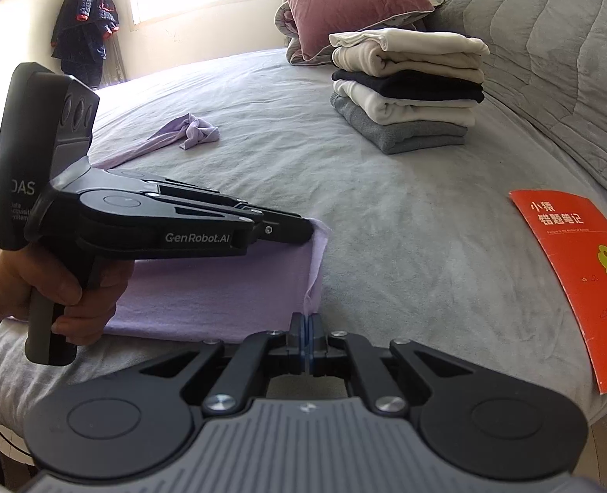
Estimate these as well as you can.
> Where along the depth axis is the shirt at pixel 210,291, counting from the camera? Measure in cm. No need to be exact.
Around 17 cm.
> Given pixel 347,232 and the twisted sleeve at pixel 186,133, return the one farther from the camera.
The twisted sleeve at pixel 186,133 is further away.
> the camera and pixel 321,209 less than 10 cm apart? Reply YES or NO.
NO.
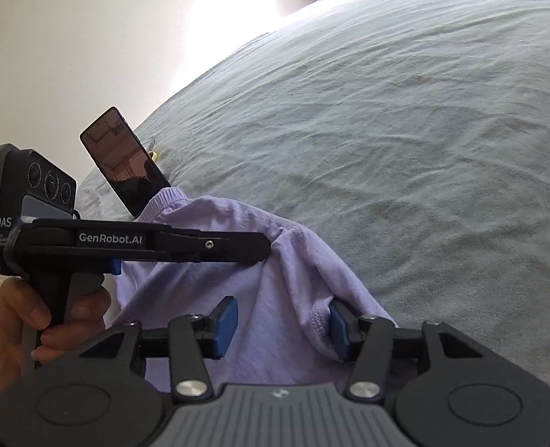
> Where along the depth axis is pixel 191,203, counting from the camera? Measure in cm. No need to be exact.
Around 28 cm.
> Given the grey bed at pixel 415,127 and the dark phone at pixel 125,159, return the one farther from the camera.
The dark phone is further away.
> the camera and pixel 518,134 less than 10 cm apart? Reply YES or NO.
NO.
